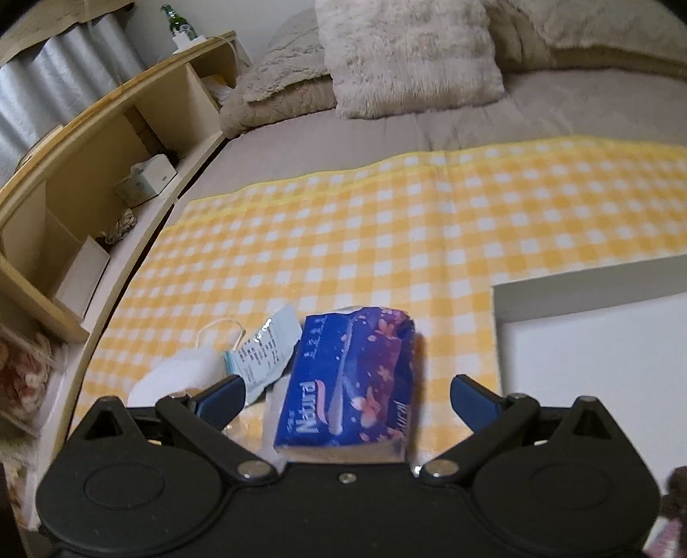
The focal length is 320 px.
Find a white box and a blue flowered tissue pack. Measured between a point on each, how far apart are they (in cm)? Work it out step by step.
White box: pixel (149, 177), depth: about 61.3 cm
Blue flowered tissue pack: pixel (349, 394), depth: about 19.1 cm
Offset across the image: about 58.7 cm
Depth offset = 61.3 - 19.1 = 42.2 cm
Distance = sqrt(offset across the image^2 + depth offset^2) = sqrt(58.7^2 + 42.2^2) = 72.3 cm
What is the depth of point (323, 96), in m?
0.66
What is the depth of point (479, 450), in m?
0.07
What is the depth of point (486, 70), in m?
0.44
